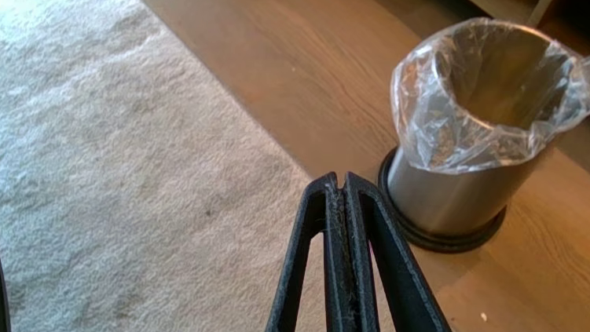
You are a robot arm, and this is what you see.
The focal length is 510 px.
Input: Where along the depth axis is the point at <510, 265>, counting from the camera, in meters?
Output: It's about 0.84 meters away.
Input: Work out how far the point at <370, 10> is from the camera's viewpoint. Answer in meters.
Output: It's roughly 1.18 meters from the lens.
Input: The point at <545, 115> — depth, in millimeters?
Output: 676 millimeters or so.
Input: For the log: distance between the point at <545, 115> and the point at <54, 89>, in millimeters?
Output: Approximately 853 millimeters.
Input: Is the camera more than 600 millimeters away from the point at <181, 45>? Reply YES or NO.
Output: YES
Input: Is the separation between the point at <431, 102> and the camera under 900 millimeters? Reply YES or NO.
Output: YES
